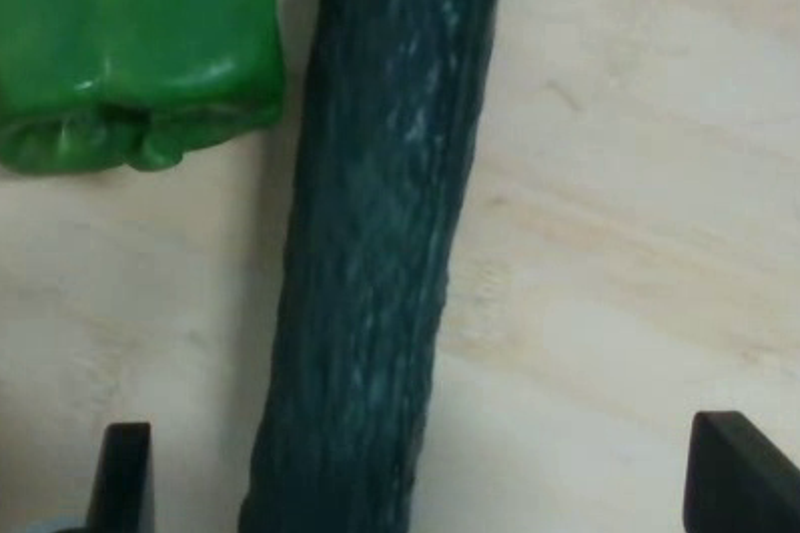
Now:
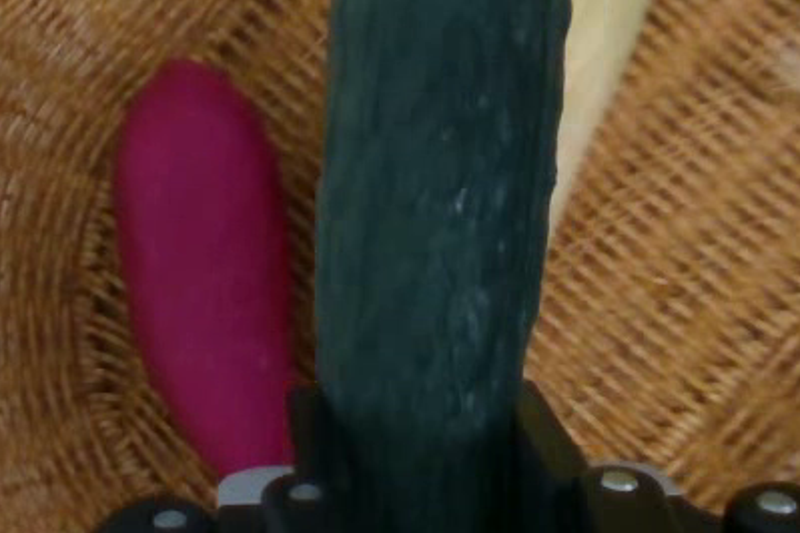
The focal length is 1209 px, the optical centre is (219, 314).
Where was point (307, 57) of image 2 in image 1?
out of view
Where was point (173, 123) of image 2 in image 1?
out of view
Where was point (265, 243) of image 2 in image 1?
out of view
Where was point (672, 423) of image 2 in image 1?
out of view
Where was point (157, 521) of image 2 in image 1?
on the gripper
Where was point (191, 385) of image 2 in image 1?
out of view
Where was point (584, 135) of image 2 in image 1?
out of view
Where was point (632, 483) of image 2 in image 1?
on the gripper
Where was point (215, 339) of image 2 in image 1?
out of view
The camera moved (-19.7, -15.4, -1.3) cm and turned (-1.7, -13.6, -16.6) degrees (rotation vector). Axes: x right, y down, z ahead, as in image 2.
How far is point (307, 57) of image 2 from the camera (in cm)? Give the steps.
Match in image 1: out of view, so can't triangulate
Estimated depth ≈ 34.4 cm
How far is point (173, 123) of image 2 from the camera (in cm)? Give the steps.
Match in image 1: out of view, so can't triangulate
Estimated depth ≈ 30.3 cm
